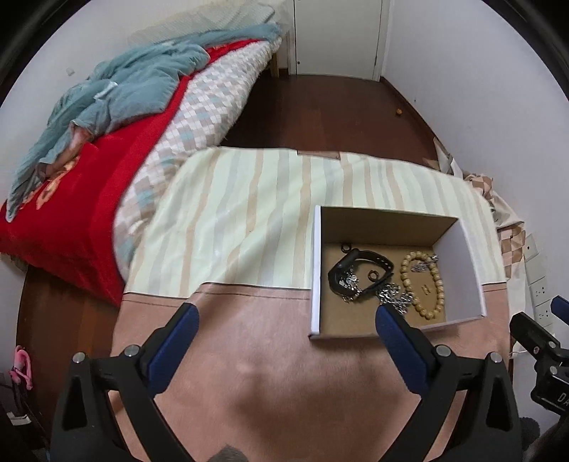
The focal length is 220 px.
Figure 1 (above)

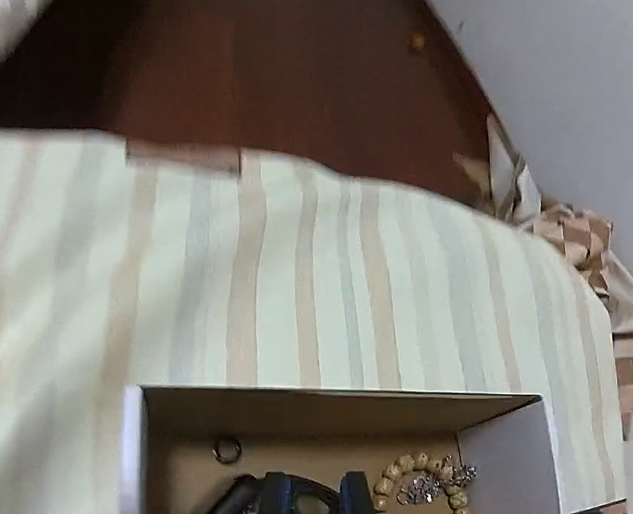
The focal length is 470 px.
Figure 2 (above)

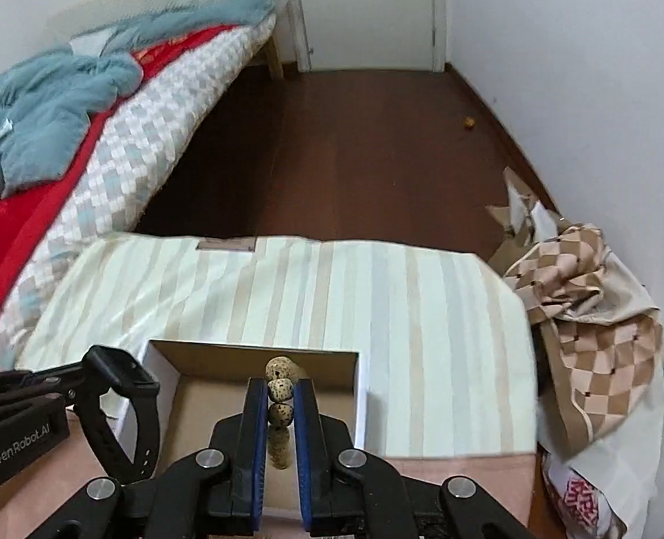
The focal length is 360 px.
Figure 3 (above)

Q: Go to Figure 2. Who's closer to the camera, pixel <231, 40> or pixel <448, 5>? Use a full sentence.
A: From the camera's viewpoint, the closer of pixel <231, 40> and pixel <448, 5> is pixel <231, 40>.
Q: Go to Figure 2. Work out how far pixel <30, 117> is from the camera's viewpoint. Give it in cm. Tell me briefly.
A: Looking through the camera, pixel <30, 117> is about 82.3cm away.
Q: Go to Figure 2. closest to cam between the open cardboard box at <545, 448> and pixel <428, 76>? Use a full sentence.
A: Comparing the open cardboard box at <545, 448> with pixel <428, 76>, the nearer to the camera is the open cardboard box at <545, 448>.
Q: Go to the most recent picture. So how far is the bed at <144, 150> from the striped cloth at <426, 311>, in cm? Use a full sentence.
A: The vector from the bed at <144, 150> to the striped cloth at <426, 311> has a length of 59.5cm.
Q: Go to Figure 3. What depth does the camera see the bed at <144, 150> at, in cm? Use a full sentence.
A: In camera coordinates, the bed at <144, 150> has a depth of 60.3cm.
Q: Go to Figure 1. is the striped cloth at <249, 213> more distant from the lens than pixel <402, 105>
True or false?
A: false
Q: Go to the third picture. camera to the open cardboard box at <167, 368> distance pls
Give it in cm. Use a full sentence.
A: Relative to the camera, the open cardboard box at <167, 368> sits at a depth of 28.6cm.
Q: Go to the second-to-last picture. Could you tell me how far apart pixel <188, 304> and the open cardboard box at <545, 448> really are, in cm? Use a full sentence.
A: In the real scene, pixel <188, 304> and the open cardboard box at <545, 448> are separated by 18.3cm, point to point.
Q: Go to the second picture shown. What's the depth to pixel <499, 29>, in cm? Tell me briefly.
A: The depth of pixel <499, 29> is 124.7cm.
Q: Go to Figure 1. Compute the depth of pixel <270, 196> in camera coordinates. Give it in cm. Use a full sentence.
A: Seen from the camera, pixel <270, 196> lies at a depth of 29.8cm.
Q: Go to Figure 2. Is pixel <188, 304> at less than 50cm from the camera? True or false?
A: true
